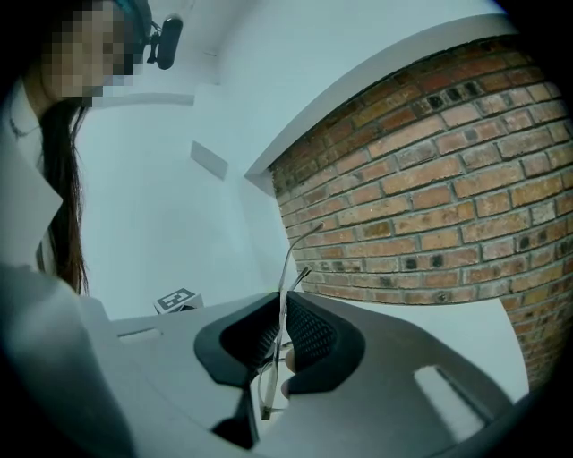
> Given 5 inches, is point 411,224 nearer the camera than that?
no
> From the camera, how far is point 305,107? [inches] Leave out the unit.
12.3
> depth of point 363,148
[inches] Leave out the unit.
14.1
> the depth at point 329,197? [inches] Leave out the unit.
19.1
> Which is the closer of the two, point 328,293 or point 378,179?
point 378,179
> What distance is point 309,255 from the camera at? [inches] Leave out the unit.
24.2
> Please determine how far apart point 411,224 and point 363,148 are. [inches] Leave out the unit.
10.7
